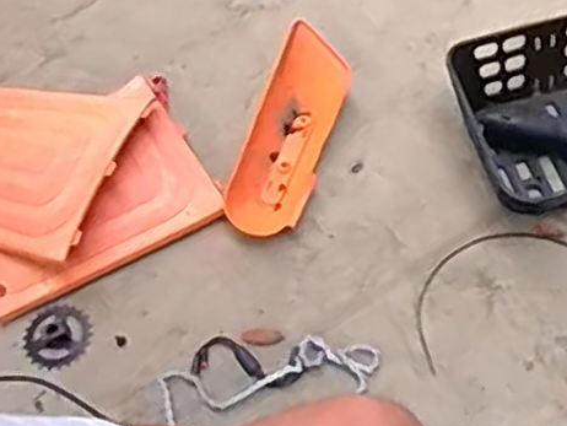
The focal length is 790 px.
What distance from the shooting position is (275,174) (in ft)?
3.663

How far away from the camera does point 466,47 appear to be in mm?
1078

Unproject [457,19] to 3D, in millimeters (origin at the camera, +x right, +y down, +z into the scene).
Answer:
(282, -315, 1262)

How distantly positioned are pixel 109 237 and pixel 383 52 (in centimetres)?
51.3

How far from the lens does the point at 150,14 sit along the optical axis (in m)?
1.298

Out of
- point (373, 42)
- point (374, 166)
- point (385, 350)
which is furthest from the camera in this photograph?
point (373, 42)

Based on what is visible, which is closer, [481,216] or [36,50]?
[481,216]

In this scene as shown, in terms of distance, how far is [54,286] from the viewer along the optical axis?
1.052m

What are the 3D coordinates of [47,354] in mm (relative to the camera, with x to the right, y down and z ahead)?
(-303, 181, 1023)

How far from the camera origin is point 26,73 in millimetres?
1265

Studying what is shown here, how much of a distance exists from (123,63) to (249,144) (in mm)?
275

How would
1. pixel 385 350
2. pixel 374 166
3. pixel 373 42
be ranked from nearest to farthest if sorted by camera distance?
pixel 385 350 → pixel 374 166 → pixel 373 42

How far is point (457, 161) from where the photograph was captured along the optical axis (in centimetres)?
112.4

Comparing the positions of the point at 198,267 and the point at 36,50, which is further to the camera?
the point at 36,50

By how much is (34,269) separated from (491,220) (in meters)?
0.616

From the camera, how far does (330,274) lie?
1.047m

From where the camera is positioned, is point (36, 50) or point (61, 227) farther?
point (36, 50)

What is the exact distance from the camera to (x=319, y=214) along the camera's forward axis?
1.088m

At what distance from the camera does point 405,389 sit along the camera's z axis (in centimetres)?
98.0

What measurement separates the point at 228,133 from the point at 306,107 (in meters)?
0.121

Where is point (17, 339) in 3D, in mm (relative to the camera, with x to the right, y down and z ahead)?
(-344, 164, 1036)

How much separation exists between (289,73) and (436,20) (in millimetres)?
273

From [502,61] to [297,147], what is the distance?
1.043ft
